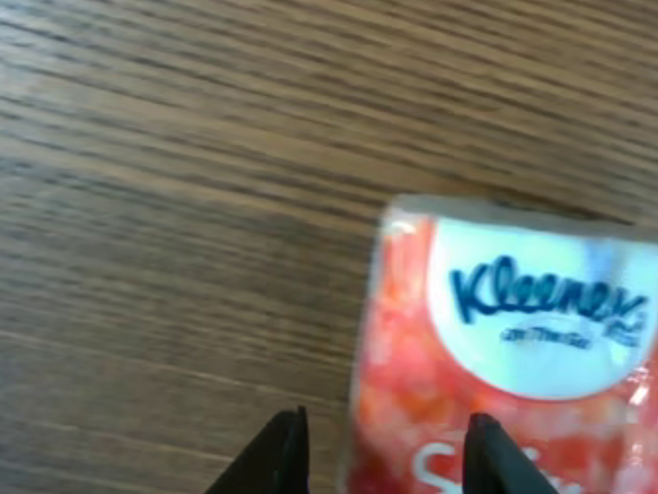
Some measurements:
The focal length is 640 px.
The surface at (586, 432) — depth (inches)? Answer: About 3.7 in.
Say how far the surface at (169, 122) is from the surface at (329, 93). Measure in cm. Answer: About 2.9 cm, straight-line.
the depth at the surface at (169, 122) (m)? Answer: Its depth is about 0.113 m.
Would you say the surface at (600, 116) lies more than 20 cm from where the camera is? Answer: No
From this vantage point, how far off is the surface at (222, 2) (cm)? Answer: I'd estimate 11.0 cm.
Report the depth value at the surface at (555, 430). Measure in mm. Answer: About 95 mm.
